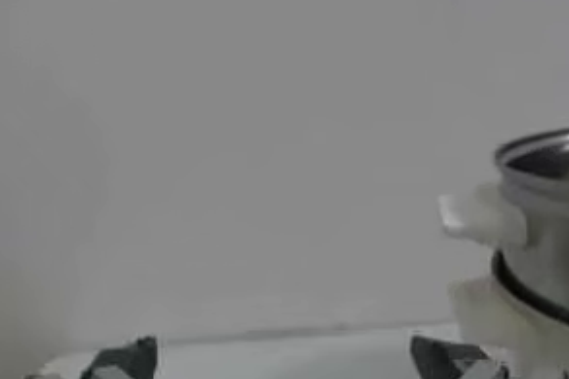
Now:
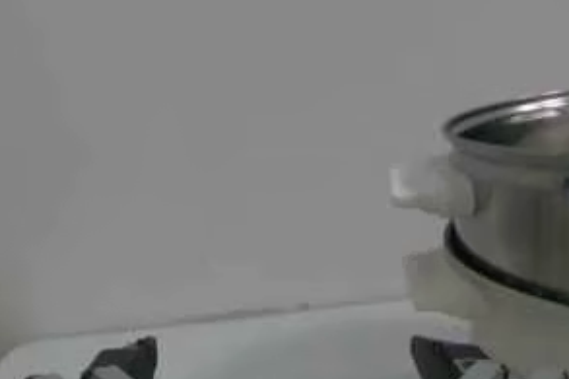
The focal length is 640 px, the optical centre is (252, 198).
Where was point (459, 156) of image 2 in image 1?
[508, 186]
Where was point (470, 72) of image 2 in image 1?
[514, 97]
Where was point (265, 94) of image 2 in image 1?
[307, 115]
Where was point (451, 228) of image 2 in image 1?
[499, 258]
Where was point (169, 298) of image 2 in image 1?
[206, 314]
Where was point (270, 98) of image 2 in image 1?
[312, 119]
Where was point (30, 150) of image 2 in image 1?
[74, 165]
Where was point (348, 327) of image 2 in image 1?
[385, 350]
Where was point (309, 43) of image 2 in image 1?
[352, 66]
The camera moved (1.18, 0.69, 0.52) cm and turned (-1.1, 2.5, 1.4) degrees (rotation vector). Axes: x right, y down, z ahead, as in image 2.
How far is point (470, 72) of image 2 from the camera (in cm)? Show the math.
Same point in image 1: (514, 97)
Lens distortion: small
Without the rotation = (514, 97) rotated by (1.1, -2.5, -1.4) degrees = (480, 80)
Parallax in x = 480 - 470 = 10 px
Pixels from centre = 480 - 252 = 228 px
Depth = (focal length * move right - pixels from centre * move ahead) / parallax = (640 * 1.18 - 228 * 0.52) / 10 = (755.2 - 118.56) / 10 = 636.64 / 10 = 63.7 cm
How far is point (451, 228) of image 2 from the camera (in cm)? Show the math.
Same point in image 1: (499, 258)
Lens distortion: small
Without the rotation = (499, 258) rotated by (1.1, -2.5, -1.4) degrees = (468, 239)
Parallax in x = 468 - 451 = 17 px
Pixels from centre = 468 - 252 = 216 px
Depth = (focal length * move right - pixels from centre * move ahead) / parallax = (640 * 1.18 - 216 * 0.52) / 17 = (755.2 - 112.32) / 17 = 642.88 / 17 = 37.8 cm
